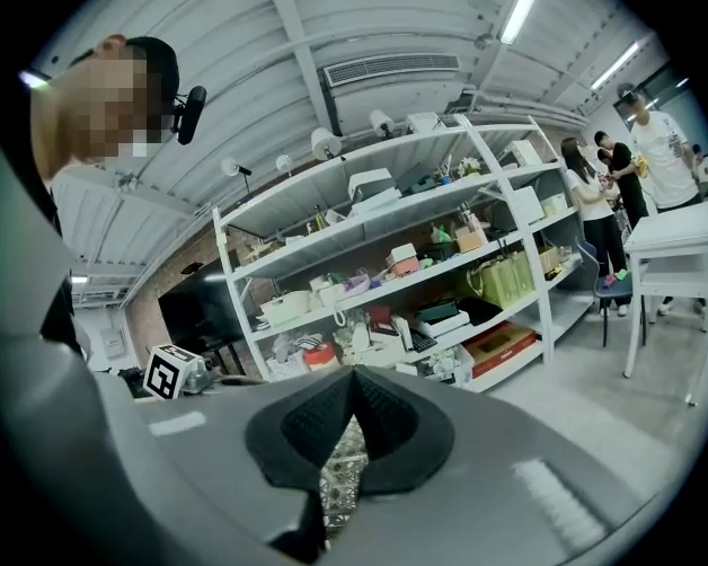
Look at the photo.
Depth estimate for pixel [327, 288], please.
About 100.3 cm

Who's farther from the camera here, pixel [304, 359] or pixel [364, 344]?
Pixel [304, 359]

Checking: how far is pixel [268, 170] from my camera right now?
About 150.5 cm

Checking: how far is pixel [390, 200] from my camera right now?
About 85.2 cm

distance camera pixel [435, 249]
About 93.4 cm

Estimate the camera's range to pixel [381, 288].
About 90.5 cm

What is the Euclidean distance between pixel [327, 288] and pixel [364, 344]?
About 38.7 cm

